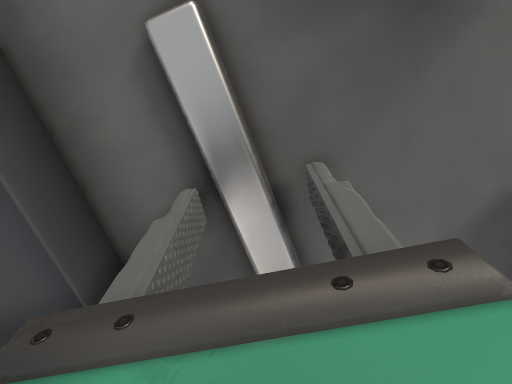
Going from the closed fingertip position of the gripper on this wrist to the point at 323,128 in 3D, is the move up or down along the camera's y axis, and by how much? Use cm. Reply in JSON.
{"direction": "up", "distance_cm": 4.0}

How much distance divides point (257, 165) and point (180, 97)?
0.056m

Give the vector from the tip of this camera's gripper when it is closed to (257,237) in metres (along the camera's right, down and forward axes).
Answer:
(0.002, 0.028, 0.008)

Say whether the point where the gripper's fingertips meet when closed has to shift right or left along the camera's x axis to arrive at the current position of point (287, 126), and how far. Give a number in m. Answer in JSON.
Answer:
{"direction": "right", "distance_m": 0.020}

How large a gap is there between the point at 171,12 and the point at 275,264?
155mm

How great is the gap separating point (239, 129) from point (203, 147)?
2.3 cm

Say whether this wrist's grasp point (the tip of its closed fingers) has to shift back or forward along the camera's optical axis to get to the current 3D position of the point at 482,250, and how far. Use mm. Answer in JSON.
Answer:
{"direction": "forward", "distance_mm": 33}

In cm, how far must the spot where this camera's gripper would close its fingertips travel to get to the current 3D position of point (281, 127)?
4.4

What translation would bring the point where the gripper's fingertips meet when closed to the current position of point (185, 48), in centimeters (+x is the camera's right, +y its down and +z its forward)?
(-3.5, -7.4, -3.1)

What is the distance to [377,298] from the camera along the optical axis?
0.060 meters

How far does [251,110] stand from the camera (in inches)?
7.21

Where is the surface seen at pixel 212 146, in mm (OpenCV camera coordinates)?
(-25, -26, 173)

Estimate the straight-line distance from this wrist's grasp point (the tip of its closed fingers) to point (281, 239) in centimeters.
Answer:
3.5

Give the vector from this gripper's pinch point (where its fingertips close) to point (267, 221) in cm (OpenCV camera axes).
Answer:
(0.8, 1.7, 0.4)

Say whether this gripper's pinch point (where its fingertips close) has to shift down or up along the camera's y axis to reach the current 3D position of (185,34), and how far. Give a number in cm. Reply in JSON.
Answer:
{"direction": "up", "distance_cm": 8.0}

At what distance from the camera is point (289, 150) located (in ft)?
0.630

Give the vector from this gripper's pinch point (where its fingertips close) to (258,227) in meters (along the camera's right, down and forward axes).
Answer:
(0.003, 0.021, 0.006)

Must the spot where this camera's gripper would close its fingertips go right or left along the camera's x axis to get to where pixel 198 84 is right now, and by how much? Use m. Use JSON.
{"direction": "left", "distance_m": 0.029}

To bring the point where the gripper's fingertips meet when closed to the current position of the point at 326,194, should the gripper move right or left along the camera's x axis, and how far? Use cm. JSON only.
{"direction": "right", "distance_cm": 3.2}

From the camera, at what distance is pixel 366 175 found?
0.650 ft
